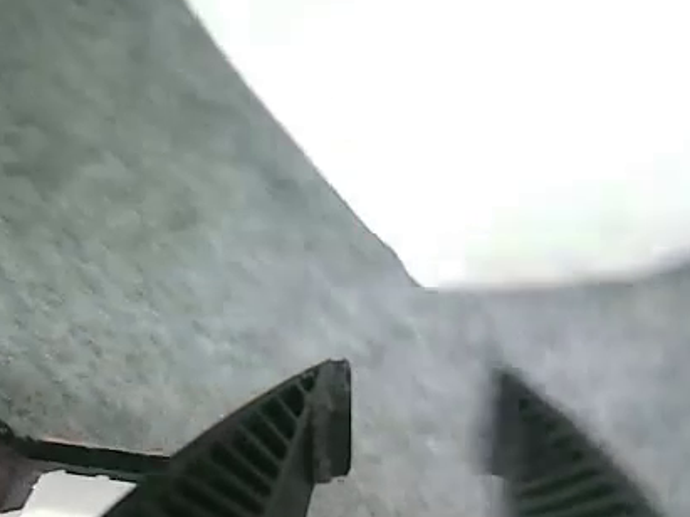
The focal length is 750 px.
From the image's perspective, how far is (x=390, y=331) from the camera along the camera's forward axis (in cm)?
17.9

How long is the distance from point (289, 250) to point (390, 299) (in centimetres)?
2.5

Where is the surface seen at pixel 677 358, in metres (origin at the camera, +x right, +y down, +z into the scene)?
(0.075, 0.023, 0.167)

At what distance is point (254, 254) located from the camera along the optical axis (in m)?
0.17

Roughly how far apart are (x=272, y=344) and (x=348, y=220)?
4.6 centimetres

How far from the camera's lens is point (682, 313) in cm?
15.8

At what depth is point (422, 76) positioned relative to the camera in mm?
136

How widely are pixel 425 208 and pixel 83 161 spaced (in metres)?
0.07

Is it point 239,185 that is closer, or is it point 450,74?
point 450,74

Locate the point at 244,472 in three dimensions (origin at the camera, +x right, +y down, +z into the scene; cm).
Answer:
(-1.4, 2.9, 10.5)

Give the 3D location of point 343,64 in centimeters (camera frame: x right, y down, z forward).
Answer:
(0.0, -3.5, 13.7)

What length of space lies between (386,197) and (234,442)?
6.3cm

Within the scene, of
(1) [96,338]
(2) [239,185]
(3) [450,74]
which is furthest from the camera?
(1) [96,338]

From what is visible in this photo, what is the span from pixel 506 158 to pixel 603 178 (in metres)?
0.02

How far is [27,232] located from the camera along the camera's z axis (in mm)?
180

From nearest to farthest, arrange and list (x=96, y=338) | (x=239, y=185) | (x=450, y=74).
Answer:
(x=450, y=74) < (x=239, y=185) < (x=96, y=338)

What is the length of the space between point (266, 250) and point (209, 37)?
0.05 meters

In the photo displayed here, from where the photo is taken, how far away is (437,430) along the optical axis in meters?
0.20

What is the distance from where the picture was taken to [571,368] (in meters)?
0.18

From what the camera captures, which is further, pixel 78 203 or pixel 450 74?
pixel 78 203

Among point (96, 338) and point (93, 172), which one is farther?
point (96, 338)

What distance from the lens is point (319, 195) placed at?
0.16m

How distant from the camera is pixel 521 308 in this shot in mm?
166
